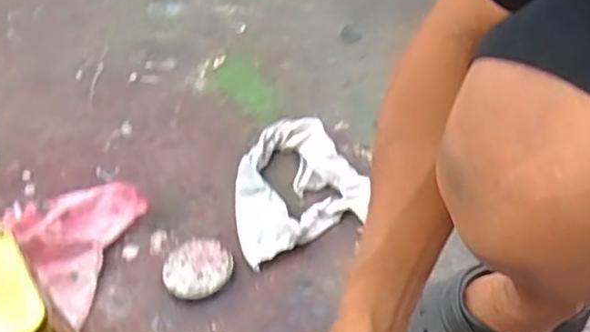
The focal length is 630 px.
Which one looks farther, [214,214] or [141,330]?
[214,214]

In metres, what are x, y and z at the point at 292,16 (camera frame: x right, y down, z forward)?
(0.000, -0.256, 1.106)

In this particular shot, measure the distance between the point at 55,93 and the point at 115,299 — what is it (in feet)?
1.373

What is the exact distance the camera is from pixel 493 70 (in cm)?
23.5

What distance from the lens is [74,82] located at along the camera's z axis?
1035 mm

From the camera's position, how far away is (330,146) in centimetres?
80.3

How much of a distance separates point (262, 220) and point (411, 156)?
0.373 metres

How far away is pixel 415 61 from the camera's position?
406 millimetres

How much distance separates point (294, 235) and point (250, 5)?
55.2 centimetres

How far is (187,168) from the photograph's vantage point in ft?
2.865

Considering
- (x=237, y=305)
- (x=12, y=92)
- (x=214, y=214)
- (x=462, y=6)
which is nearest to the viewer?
(x=462, y=6)

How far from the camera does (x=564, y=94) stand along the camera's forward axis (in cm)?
21.0

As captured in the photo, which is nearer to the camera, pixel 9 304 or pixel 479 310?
pixel 9 304

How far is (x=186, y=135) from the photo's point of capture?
921 mm

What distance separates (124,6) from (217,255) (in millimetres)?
601

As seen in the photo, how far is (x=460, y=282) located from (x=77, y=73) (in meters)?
0.707

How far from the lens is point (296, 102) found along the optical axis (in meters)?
0.946

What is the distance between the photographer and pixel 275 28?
1.073m

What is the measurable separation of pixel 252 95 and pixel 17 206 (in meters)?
0.349

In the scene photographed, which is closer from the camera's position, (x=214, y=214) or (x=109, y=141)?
(x=214, y=214)

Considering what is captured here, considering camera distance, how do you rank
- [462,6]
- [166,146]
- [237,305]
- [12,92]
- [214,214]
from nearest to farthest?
[462,6], [237,305], [214,214], [166,146], [12,92]

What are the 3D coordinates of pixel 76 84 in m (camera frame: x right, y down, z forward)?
(-0.330, -0.125, 1.029)

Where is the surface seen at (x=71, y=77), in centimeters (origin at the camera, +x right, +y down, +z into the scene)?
(-34.2, -13.6, 104.0)
